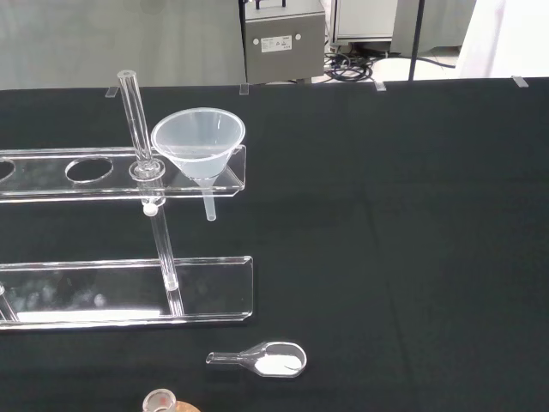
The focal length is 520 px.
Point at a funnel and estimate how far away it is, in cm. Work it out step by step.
Pixel: (199, 146)
Edge pixels: (183, 173), (244, 127)
Size in the image = √((244 − 183)² + (173 − 127)²) = 76 px
True size ≈ 7.4 cm
Distance from the camera = focal length × true size ÷ size in the image = 520 × 7.4 ÷ 76 = 50.6 cm
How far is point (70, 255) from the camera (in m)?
0.691
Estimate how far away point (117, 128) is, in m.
0.931
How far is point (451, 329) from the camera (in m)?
0.602
